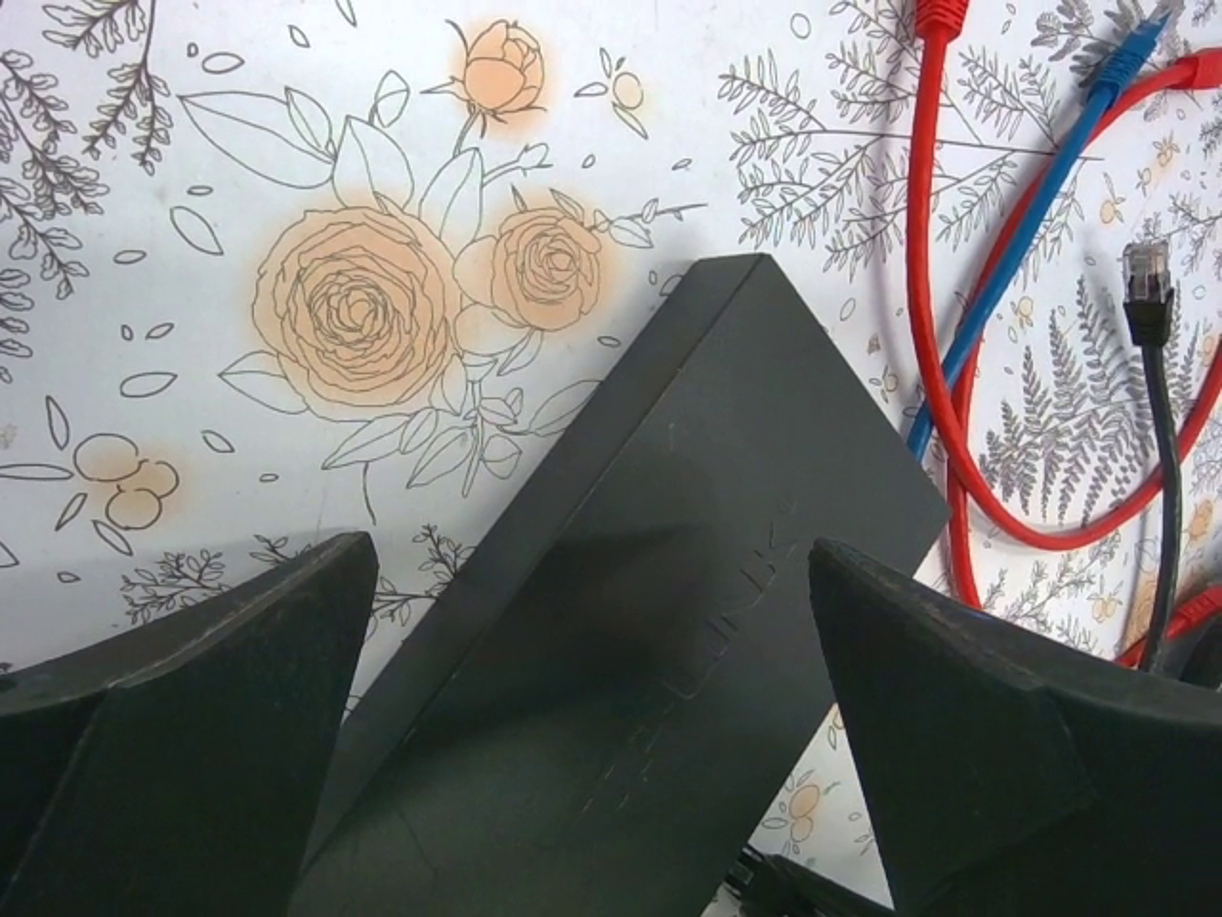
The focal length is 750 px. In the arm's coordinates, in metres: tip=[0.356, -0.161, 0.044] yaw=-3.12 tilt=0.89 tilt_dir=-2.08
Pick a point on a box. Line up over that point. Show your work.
Box: at (650, 650)
Where the gripper would land: (589, 555)
Error right in the picture ≈ 0.016 m
Error up in the picture ≈ -0.022 m
Picture right, in the arm's axes = (cos(yaw), sin(yaw)) = (cos(-3.12), sin(-3.12)) = (-1.000, -0.022)
Picture up, in the arm's axes = (-sin(yaw), cos(yaw)) = (0.022, -1.000)
Move = error right × picture right + error up × picture up = 0.016 × (-1.000, -0.022) + (-0.022) × (0.022, -1.000) = (-0.016, 0.022) m
Target = tip + move = (0.356, -0.161) + (-0.016, 0.022) = (0.340, -0.139) m
Length of the move = √((-0.016)² + 0.022²) = 0.027 m
Lined up to begin with (within 0.02 m)? 0.027 ≥ 0.02, so no
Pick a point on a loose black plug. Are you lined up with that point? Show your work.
Loose black plug: at (1146, 268)
Where the gripper would land: (589, 555)
Error right in the picture ≈ 0.239 m
Error up in the picture ≈ 0.073 m
Picture right, in the arm's axes = (cos(yaw), sin(yaw)) = (cos(-3.12), sin(-3.12)) = (-1.000, -0.022)
Picture up, in the arm's axes = (-sin(yaw), cos(yaw)) = (0.022, -1.000)
Move = error right × picture right + error up × picture up = 0.239 × (-1.000, -0.022) + 0.073 × (0.022, -1.000) = (-0.237, -0.078) m
Target = tip + move = (0.356, -0.161) + (-0.237, -0.078) = (0.119, -0.239) m
Length of the move = √((-0.237)² + (-0.078)²) = 0.250 m
Lined up (within 0.02 m)? 0.250 ≥ 0.02, so no
